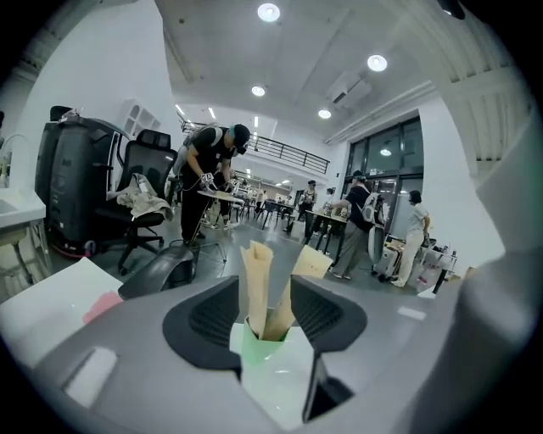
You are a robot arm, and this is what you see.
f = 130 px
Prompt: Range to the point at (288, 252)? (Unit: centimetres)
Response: Its depth is about 210.3 centimetres.

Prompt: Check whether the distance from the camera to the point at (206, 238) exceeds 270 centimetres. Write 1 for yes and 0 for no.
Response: 0

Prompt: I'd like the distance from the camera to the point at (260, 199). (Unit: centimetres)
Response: I'd say 564.6 centimetres.

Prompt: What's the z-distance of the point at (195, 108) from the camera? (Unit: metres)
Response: 5.391 metres or so.

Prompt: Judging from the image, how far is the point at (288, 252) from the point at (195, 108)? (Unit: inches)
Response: Somewhere around 340.0 inches.

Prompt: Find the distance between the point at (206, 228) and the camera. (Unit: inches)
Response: Roughly 82.9 inches.

